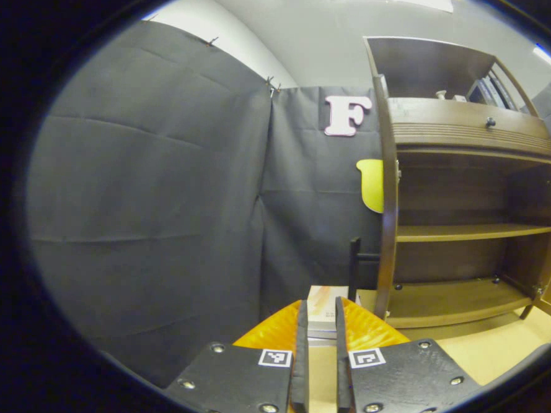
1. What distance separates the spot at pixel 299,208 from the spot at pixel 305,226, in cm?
Approx. 5.9 centimetres
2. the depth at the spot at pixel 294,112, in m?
Approx. 0.557 metres
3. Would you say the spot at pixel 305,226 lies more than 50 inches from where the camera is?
No
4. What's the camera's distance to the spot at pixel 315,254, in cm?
Approx. 54.9 centimetres
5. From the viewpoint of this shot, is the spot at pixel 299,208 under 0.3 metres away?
No
